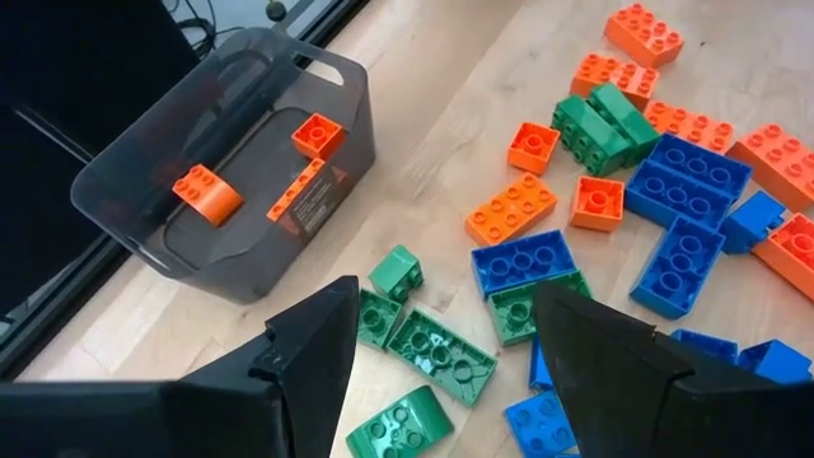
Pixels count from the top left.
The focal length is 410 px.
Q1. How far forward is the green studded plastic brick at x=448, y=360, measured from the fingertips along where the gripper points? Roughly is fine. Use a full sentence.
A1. In the gripper's forward direction, the gap from the tips to the green studded plastic brick at x=448, y=360 measures 13 cm.

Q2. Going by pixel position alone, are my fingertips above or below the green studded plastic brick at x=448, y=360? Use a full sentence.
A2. The fingertips appear above the green studded plastic brick at x=448, y=360 in the picture.

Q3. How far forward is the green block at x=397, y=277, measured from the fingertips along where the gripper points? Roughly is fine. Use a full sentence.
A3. In the gripper's forward direction, the gap from the tips to the green block at x=397, y=277 measures 16 cm.

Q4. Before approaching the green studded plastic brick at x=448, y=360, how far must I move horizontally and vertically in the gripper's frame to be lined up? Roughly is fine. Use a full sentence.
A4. In the gripper's frame, pointing the fingers straight at the green studded plastic brick at x=448, y=360 calls for a shift of 1 cm right and 11 cm down.

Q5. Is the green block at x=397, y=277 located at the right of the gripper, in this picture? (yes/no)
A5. no

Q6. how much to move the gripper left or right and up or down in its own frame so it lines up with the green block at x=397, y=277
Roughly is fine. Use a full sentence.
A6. To center the green block at x=397, y=277 on the tool axis, the gripper moves 2 cm left and 7 cm down.

